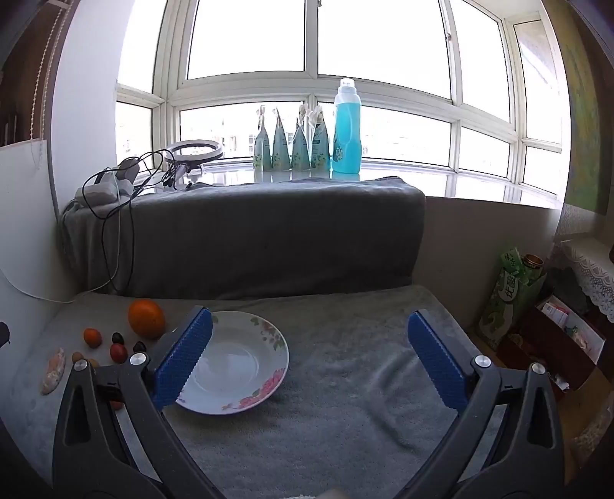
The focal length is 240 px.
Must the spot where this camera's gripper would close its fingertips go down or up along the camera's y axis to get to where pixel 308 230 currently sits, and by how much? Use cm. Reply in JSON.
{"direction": "up", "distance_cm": 5.7}

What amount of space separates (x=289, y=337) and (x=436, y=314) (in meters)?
0.256

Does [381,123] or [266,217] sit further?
[381,123]

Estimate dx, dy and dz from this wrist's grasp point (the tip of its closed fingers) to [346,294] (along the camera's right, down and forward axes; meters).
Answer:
(0.072, 0.062, 0.309)

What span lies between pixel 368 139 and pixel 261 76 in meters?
0.632

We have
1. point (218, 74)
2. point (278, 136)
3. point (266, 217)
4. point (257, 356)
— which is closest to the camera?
point (257, 356)

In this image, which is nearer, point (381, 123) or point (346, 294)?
point (346, 294)

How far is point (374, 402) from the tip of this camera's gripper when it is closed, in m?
0.194

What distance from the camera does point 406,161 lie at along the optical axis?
1.192 metres

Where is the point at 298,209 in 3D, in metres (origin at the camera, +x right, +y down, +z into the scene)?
(-0.017, -0.056, 0.393)

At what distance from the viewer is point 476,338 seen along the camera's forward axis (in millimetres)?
573

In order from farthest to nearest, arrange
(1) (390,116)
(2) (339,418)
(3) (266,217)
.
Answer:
(1) (390,116) → (3) (266,217) → (2) (339,418)

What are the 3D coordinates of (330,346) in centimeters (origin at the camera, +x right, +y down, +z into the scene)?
(3.2, 15.1, 31.8)

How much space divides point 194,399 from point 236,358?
0.092 meters

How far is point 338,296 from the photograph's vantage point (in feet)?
1.415

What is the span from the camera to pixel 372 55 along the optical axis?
922 mm

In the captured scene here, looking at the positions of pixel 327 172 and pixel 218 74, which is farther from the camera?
pixel 218 74

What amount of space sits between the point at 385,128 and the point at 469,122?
1.995ft

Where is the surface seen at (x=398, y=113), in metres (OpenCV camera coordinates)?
(0.490, -0.700, 1.082)

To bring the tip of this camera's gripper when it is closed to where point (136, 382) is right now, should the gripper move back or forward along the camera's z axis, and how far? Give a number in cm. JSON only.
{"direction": "back", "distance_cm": 8.1}

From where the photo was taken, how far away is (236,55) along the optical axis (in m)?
0.839

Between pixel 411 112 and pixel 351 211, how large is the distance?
1.046 m

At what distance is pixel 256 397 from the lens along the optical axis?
0.710 ft

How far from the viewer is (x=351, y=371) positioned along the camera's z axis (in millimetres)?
274

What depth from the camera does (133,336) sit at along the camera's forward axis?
29.6cm

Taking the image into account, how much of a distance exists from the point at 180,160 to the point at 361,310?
0.714m

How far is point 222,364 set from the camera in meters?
0.275
